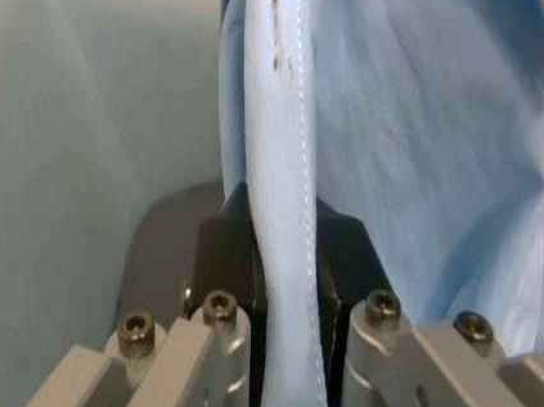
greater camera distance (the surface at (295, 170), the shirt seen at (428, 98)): The shirt seen at (428, 98)
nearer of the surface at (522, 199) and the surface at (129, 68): The surface at (522, 199)
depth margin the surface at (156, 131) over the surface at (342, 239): 51.4 centimetres
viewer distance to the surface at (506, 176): 16.6 centimetres
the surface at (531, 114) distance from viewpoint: 16.0 centimetres
